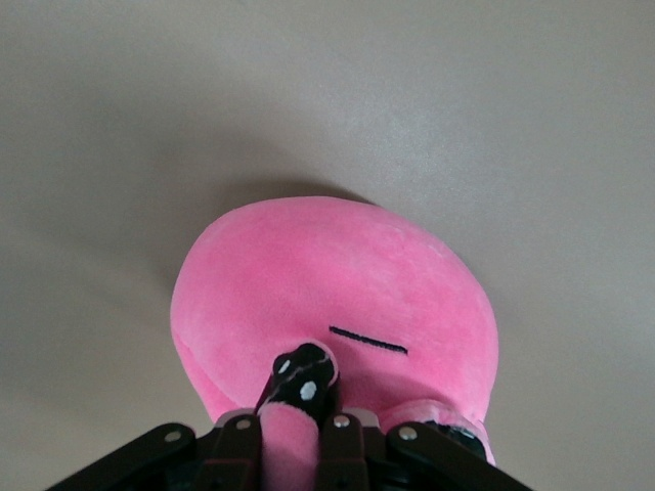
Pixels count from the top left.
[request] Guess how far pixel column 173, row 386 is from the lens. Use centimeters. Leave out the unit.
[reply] 29.3
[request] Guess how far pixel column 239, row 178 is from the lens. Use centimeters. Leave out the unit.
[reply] 25.1
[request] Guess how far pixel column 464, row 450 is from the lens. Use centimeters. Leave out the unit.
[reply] 10.2
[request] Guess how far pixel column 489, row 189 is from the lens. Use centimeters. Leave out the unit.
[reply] 26.1
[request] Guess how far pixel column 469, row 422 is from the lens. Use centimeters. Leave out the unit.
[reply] 15.5
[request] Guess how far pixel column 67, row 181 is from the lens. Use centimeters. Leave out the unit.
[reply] 24.7
